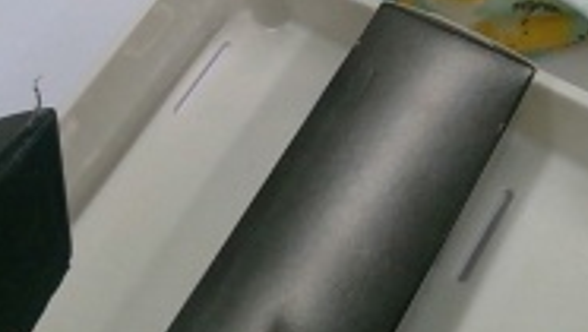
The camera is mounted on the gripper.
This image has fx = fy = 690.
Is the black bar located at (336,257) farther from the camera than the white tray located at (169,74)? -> no
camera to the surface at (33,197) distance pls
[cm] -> about 8.6 centimeters
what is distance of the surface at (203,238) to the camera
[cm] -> about 24.0 centimeters
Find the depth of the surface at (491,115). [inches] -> about 7.1 inches
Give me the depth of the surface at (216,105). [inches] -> about 10.1 inches
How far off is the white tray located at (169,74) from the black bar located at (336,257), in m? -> about 0.119 meters
